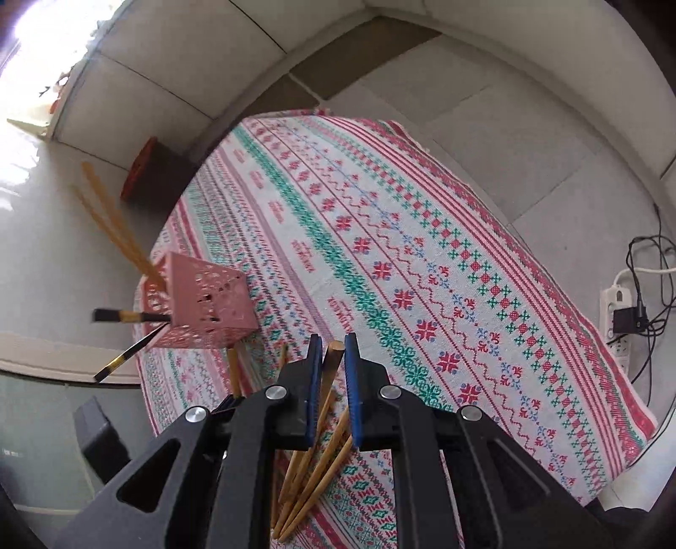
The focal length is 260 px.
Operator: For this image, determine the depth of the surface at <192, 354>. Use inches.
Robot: 12.1in
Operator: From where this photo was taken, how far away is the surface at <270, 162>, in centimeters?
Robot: 29.8cm
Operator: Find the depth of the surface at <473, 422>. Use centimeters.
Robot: 5.8cm
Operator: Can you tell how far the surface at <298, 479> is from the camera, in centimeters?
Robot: 19.1cm
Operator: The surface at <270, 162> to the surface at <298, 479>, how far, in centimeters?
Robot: 35.6cm
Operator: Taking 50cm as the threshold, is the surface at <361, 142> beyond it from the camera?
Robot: No
